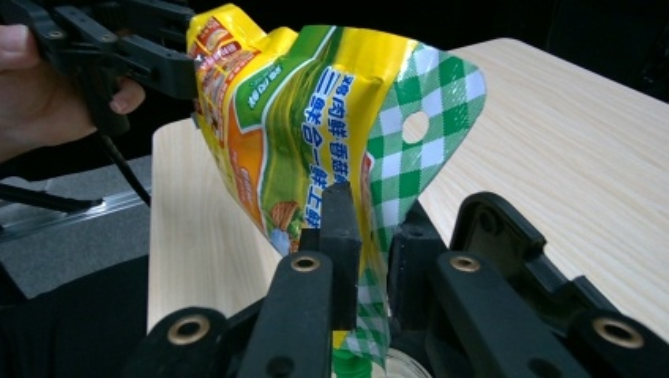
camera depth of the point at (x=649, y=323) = 0.230 m
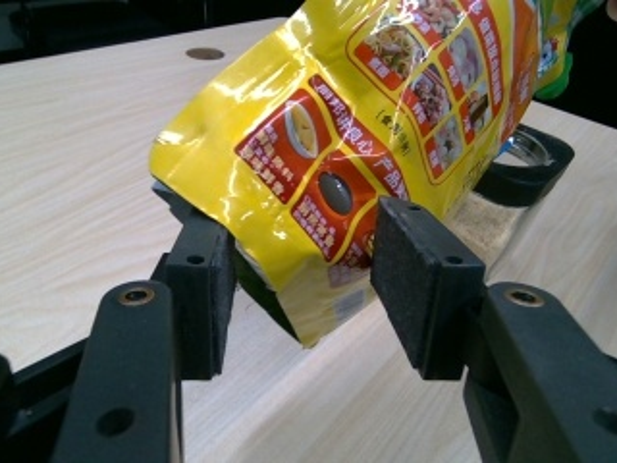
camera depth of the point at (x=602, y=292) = 0.286 m
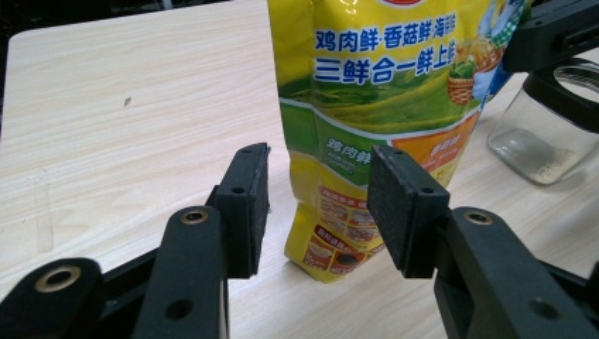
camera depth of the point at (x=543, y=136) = 0.256 m
